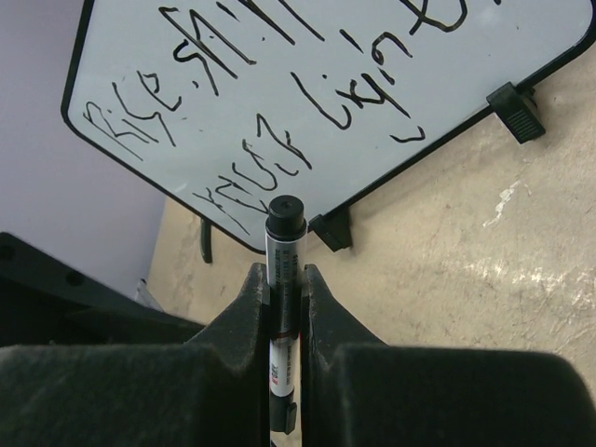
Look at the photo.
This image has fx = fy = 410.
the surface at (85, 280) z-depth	7.8 inches
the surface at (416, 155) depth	9.8 inches
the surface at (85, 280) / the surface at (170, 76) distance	5.2 inches
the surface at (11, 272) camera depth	7.3 inches
